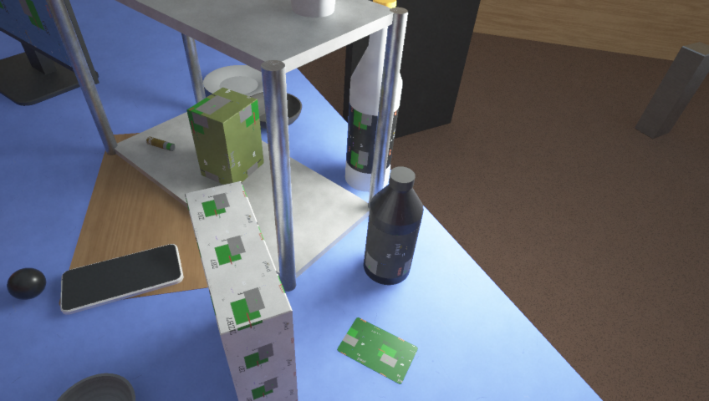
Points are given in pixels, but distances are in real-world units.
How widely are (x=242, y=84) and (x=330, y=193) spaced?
411 millimetres

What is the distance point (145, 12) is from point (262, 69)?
0.20 meters

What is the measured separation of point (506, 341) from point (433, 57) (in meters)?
1.55

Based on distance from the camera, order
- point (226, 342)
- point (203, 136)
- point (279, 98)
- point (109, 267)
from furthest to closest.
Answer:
point (203, 136)
point (109, 267)
point (279, 98)
point (226, 342)

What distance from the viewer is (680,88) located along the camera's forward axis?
204.2cm

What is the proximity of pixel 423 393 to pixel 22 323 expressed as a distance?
1.596ft

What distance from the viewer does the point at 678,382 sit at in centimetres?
128.1

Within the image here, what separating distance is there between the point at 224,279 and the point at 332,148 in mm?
521

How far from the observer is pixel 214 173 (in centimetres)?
71.3

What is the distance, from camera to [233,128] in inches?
25.78

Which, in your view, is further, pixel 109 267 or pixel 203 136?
pixel 203 136

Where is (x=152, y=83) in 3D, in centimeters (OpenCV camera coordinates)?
(-44.1, -25.7, 96.9)

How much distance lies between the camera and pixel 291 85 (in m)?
1.00

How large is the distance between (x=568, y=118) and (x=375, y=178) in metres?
2.04

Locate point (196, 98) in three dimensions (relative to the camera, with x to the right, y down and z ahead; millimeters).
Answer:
(-312, -200, 872)

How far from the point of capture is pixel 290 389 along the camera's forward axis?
40.9cm

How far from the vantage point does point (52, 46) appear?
824 millimetres

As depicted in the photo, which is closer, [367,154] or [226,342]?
[226,342]

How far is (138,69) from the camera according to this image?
1009 mm

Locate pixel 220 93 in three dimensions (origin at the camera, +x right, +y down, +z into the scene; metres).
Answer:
(-0.208, -0.165, 0.686)

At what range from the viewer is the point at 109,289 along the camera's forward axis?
0.57m

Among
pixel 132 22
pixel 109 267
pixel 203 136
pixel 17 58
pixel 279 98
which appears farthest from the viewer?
pixel 132 22
